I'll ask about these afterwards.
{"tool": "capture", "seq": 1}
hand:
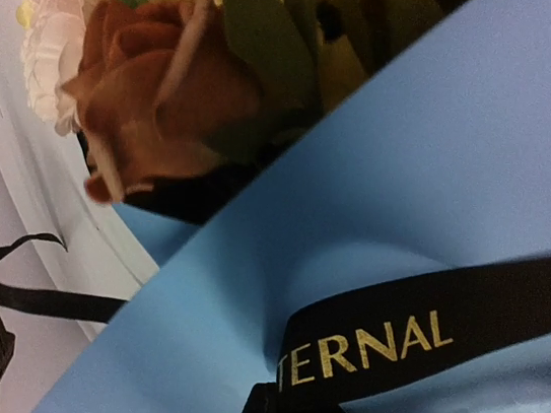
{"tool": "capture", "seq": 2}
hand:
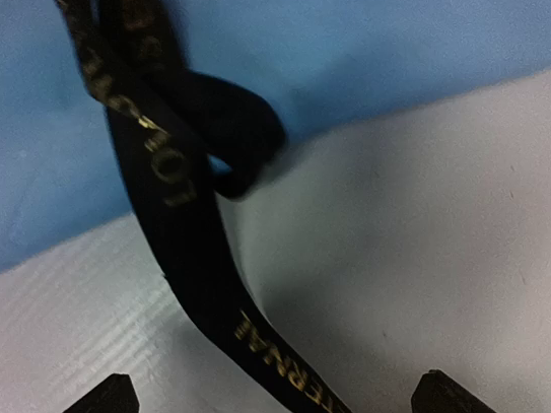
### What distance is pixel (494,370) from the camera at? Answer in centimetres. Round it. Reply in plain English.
13 cm from the camera.

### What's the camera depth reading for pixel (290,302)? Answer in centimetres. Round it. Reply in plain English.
It's about 13 cm away.

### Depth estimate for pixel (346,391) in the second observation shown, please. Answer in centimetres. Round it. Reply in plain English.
Maybe 13 cm.

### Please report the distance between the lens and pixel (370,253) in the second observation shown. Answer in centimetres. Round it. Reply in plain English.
It's roughly 13 cm from the lens.

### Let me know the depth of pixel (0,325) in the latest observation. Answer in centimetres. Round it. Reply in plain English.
About 12 cm from the camera.

